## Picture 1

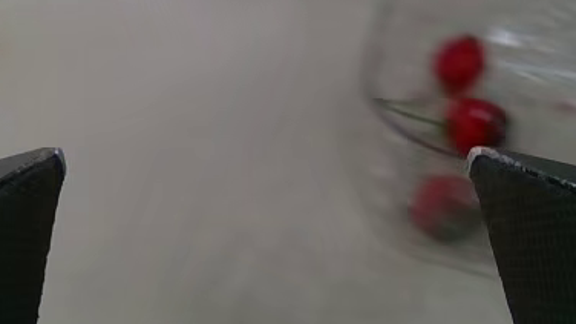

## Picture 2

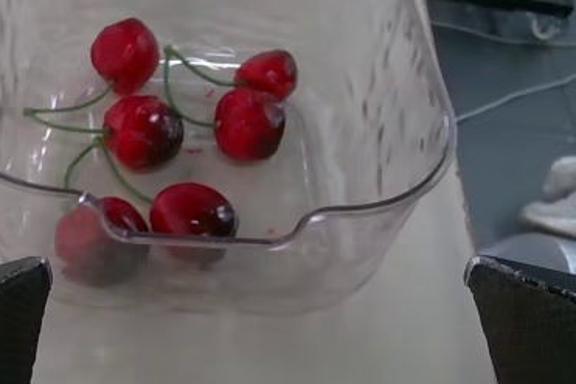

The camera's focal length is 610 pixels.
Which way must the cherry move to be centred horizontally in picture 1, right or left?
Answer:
left
